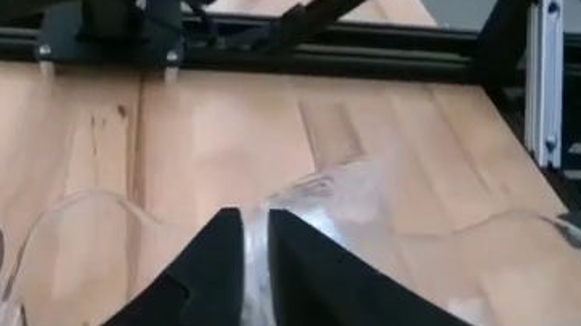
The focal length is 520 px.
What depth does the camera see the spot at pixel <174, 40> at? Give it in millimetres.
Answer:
Its depth is about 443 millimetres.
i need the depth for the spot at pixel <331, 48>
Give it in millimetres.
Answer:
About 511 millimetres from the camera.
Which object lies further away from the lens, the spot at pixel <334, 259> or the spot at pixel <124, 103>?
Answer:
The spot at pixel <124, 103>, it's more distant.
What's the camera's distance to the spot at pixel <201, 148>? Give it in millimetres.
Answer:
The depth is 396 millimetres.
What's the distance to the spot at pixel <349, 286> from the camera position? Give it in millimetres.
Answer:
Looks like 73 millimetres.
